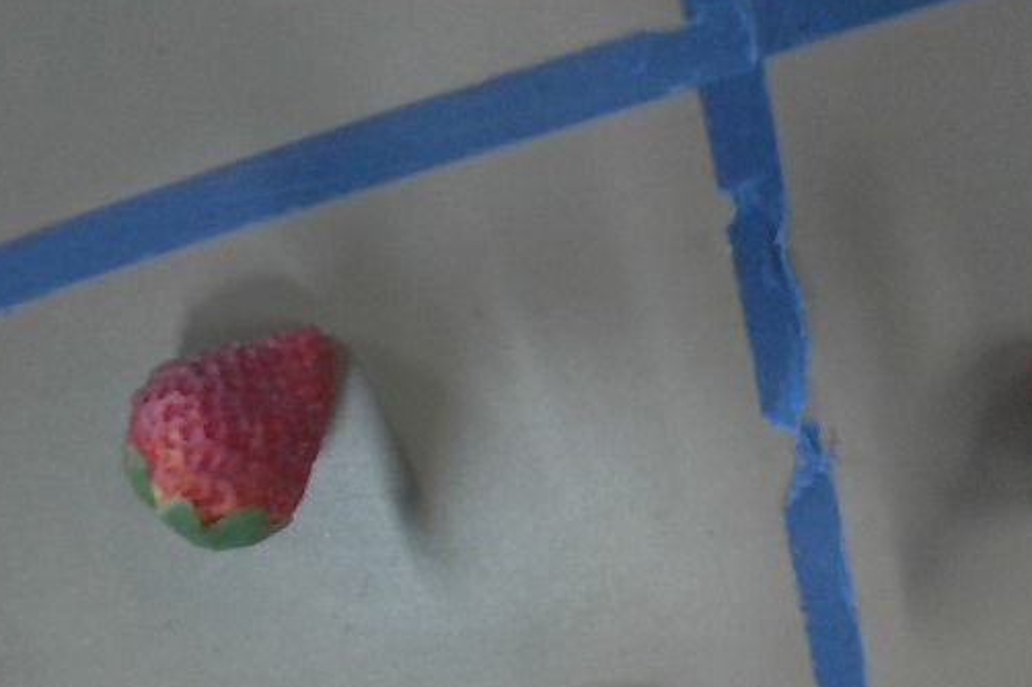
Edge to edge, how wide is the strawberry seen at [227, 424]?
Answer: 1.2in
